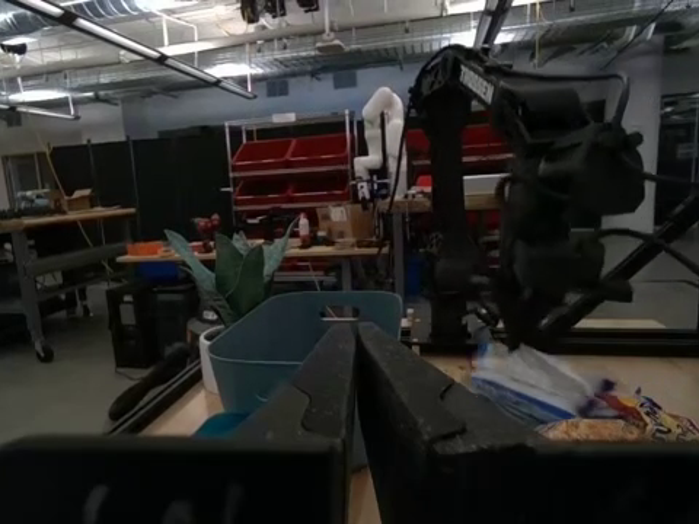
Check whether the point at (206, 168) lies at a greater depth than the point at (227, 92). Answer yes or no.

no

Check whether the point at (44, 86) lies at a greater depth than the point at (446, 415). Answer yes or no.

yes

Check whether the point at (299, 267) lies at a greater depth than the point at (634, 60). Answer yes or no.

no

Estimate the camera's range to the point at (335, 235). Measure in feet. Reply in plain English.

8.1 feet from the camera.

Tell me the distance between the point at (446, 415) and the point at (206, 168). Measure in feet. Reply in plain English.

Somewhere around 12.7 feet.

